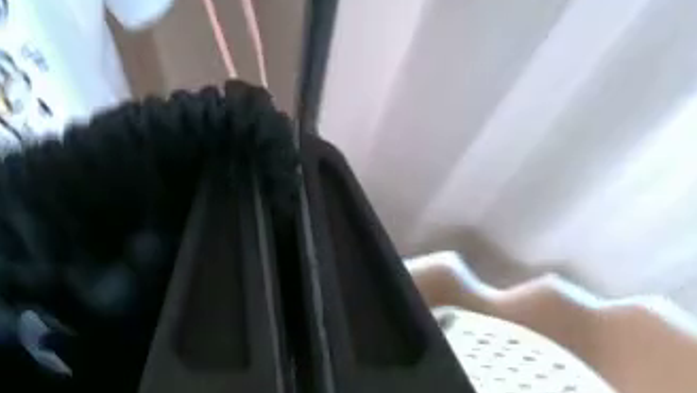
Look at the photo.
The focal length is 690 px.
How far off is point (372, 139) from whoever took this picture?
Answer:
Roughly 1064 millimeters
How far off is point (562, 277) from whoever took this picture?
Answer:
Roughly 1384 millimeters
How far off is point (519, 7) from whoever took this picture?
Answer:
Roughly 746 millimeters
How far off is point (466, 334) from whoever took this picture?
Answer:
Roughly 1117 millimeters
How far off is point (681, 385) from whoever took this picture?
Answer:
Roughly 1371 millimeters
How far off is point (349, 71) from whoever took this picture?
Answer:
Roughly 901 millimeters
